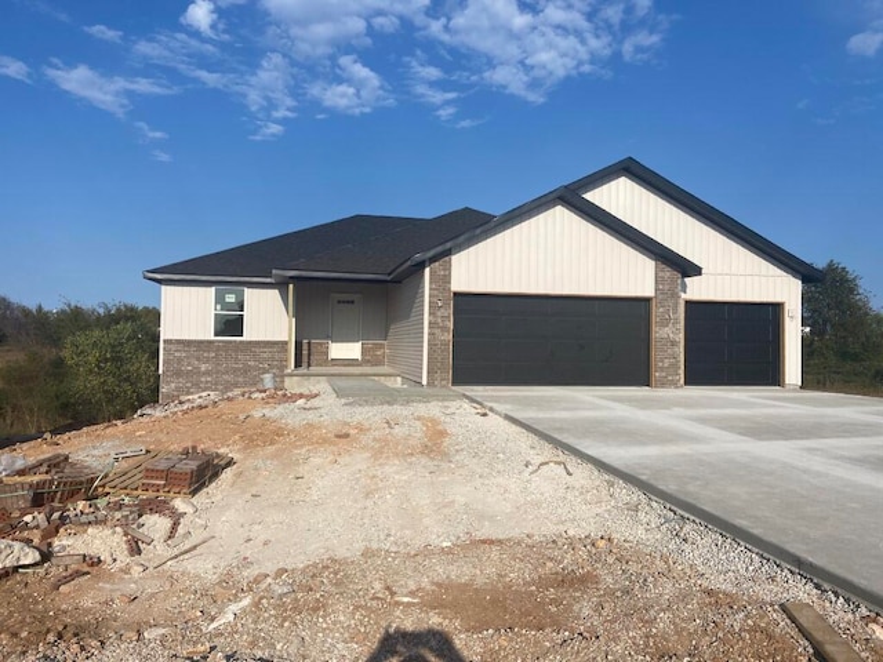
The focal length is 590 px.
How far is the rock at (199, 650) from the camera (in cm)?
334.5
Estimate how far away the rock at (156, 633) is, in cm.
359.0
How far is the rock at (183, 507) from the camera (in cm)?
585.7
